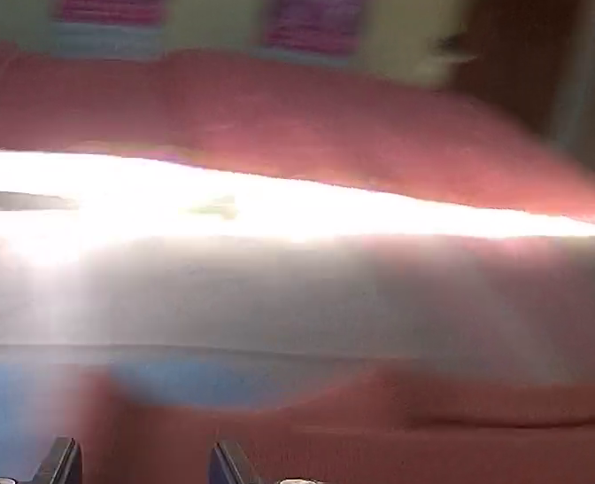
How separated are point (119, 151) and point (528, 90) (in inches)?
117.21

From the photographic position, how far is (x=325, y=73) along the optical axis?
1817 millimetres

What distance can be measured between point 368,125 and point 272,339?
3.860 ft

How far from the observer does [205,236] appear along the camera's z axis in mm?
319

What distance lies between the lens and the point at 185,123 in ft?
4.127

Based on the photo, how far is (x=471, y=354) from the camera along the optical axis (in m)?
0.272

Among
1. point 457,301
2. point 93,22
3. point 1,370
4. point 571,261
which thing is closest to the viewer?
point 1,370

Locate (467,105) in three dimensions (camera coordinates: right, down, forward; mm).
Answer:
(524, -411, 1927)

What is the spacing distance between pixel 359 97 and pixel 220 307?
4.651 ft

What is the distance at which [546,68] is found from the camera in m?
3.474

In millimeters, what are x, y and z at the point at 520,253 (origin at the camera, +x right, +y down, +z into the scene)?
(135, 5, 384)

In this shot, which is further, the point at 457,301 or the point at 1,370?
the point at 457,301

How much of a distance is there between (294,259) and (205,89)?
1.167m

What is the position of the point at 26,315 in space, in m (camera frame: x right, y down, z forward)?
(-0.108, 0.029, 0.249)

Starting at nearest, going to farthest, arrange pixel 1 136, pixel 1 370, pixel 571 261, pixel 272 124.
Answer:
pixel 1 370
pixel 571 261
pixel 1 136
pixel 272 124

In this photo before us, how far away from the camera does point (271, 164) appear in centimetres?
105.0

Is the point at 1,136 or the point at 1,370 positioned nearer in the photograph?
the point at 1,370

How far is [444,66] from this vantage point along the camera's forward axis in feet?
10.260

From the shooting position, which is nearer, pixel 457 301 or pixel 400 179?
pixel 457 301

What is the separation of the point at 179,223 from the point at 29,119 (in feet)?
3.153

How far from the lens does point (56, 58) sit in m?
1.597

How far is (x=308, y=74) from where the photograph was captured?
1.745m

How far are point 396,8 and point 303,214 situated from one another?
2.400 m
